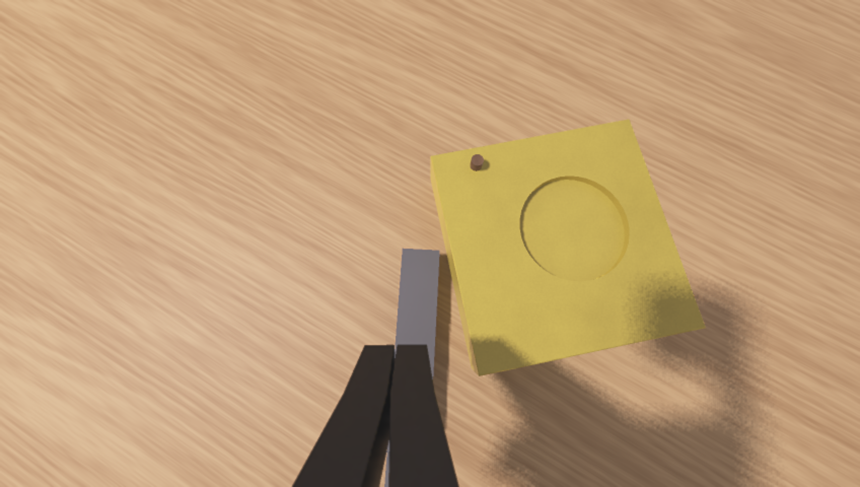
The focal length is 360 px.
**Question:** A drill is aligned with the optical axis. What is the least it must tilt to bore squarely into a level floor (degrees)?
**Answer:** 13

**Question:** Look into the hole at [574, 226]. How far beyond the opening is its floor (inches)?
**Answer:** 0.2

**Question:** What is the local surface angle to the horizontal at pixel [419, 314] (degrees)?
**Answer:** 0

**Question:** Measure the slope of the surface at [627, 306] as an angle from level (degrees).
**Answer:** 0

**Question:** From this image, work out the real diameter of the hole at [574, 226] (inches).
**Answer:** 2.1

